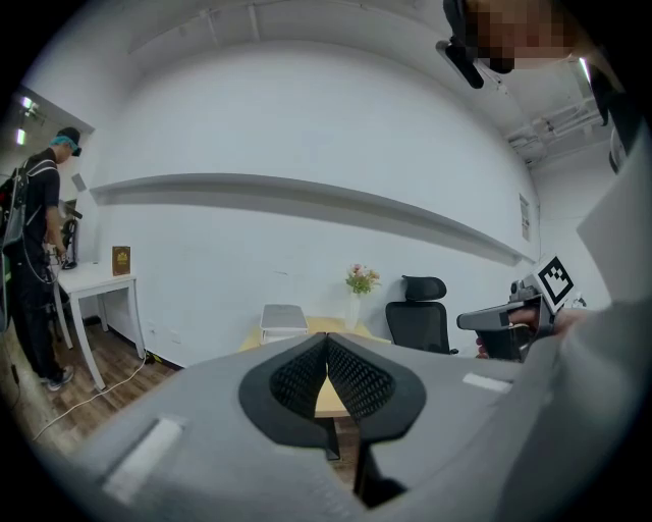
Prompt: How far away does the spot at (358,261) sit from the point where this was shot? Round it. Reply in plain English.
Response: The camera sees the spot at (358,261) at a depth of 0.98 meters.

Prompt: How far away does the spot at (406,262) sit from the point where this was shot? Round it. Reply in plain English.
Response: The camera sees the spot at (406,262) at a depth of 1.04 meters.

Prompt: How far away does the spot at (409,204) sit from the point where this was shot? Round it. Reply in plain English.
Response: The camera sees the spot at (409,204) at a depth of 0.85 meters.

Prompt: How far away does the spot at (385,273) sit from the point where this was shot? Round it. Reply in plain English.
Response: The camera sees the spot at (385,273) at a depth of 1.02 meters.

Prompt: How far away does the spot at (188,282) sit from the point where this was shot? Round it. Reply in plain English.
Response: The camera sees the spot at (188,282) at a depth of 0.84 meters.

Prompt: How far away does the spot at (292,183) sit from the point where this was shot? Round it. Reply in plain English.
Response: The camera sees the spot at (292,183) at a depth of 0.79 meters.

